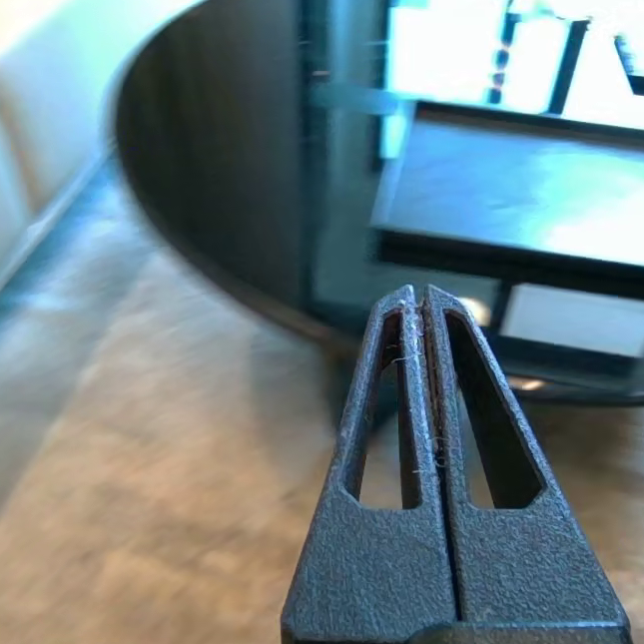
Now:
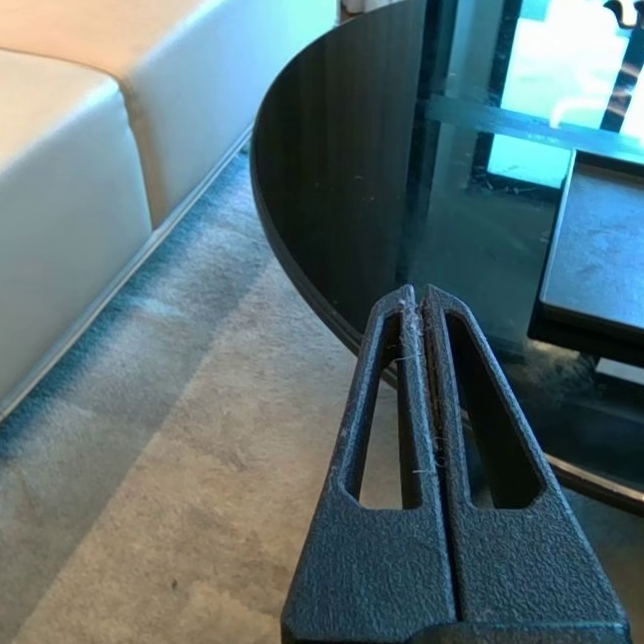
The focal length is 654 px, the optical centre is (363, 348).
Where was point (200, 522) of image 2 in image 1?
[108, 496]
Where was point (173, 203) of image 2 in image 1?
[48, 195]
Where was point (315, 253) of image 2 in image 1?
[174, 205]
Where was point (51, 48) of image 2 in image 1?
out of view
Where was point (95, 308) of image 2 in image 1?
out of view
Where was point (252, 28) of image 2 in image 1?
[112, 18]
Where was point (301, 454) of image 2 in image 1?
[203, 421]
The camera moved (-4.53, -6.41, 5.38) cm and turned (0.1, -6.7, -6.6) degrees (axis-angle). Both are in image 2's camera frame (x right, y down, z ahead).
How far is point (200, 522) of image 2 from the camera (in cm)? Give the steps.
Same point in image 1: (108, 496)
Lens distortion: small
With the camera's turn undone = (108, 496) rotated by (-0.1, 6.7, 6.6) degrees = (178, 467)
Disparity in y = 467 - 522 = -55 px
Pixels from centre = 467 - 348 = 119 px
Depth = (focal length × move down - pixels from centre × move ahead) / disparity = (654 × (-6.41) - 119 × 5.38) / (-55) = (-4192.14 - 640.22) / (-55) = -4832.36 / (-55) = 87.9 cm
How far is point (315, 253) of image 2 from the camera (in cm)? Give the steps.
Same point in image 1: (174, 205)
Lens distortion: small
With the camera's turn undone = (174, 205) rotated by (-0.1, 6.7, 6.6) degrees = (271, 194)
Disparity in y = 194 - 253 = -59 px
Pixels from centre = 194 - 348 = -154 px
Depth = (focal length × move down - pixels from centre × move ahead) / disparity = (654 × (-6.41) - (-154) × 5.38) / (-59) = (-4192.14 - (-828.52)) / (-59) = -3363.62 / (-59) = 57.0 cm
